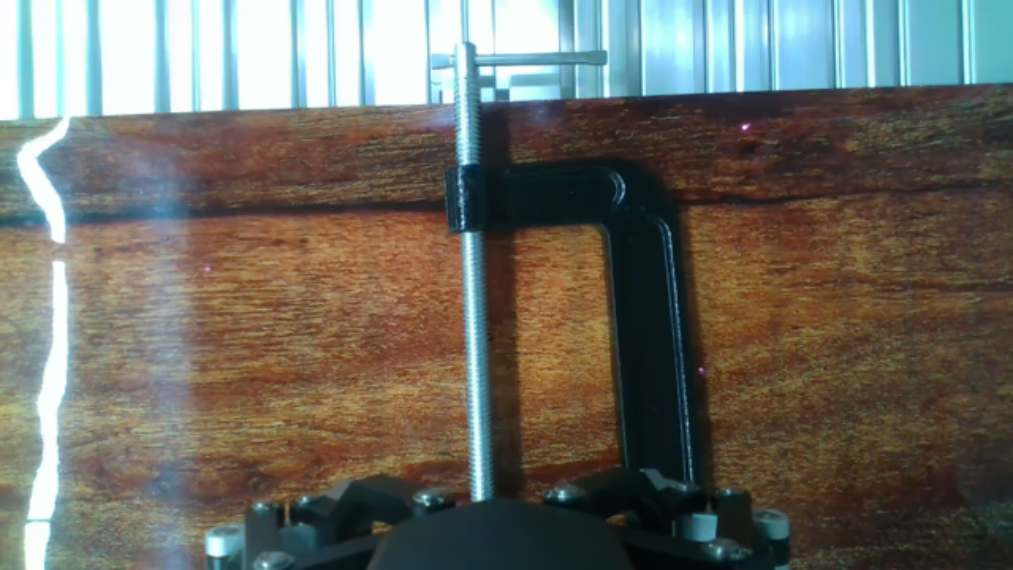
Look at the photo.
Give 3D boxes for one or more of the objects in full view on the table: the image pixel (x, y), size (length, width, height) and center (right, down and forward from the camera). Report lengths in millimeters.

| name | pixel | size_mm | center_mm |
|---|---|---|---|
| black metal c-clamp | [657, 406] | [221, 110, 24] | [66, 4, 415] |

